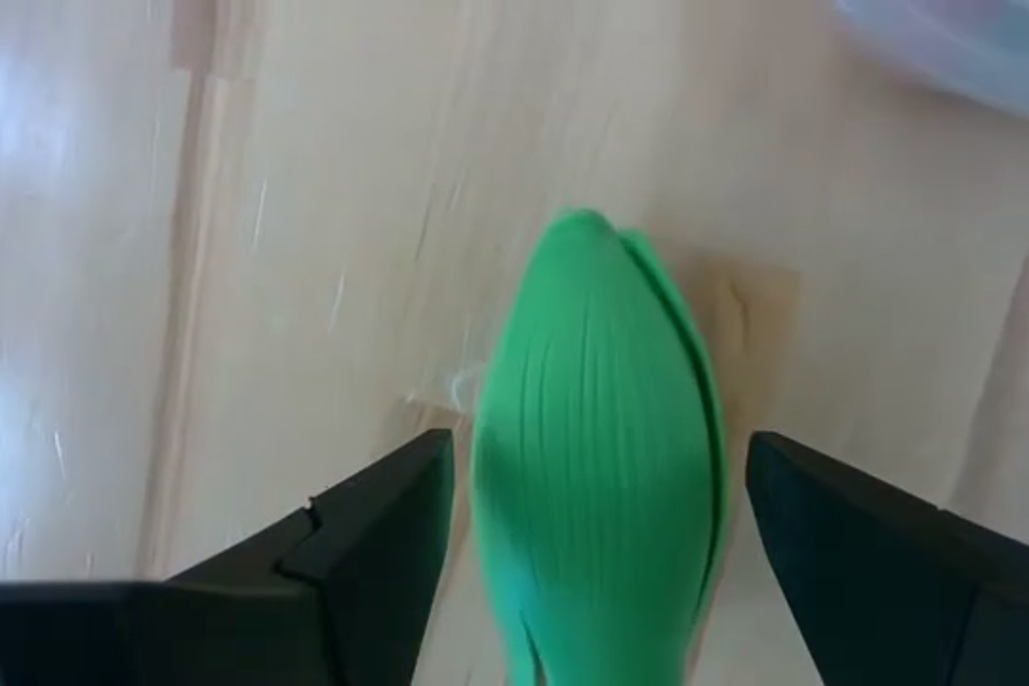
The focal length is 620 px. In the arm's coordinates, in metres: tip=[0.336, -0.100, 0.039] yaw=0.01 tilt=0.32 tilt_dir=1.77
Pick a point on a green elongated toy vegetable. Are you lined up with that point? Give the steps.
Green elongated toy vegetable: pixel (599, 427)
Going straight down, the gripper lands at: (603, 456)
Error right in the picture ≈ -0.001 m
Error up in the picture ≈ 0.005 m
Picture right, in the arm's axes = (cos(yaw), sin(yaw)) = (cos(0.01), sin(0.01)) = (1.000, 0.010)
Picture up, in the arm's axes = (-sin(yaw), cos(yaw)) = (-0.010, 1.000)
Move = error right · picture right + error up · picture up = -0.001 · (1.000, 0.010) + 0.005 · (-0.010, 1.000) = (-0.001, 0.005) m
New position = tip + move = (0.336, -0.100) + (-0.001, 0.005) = (0.335, -0.095) m
Length of the move = √((-0.001)² + 0.005²) = 0.005 m
Lined up (within 0.02 m)? 0.005 < 0.02, so yes
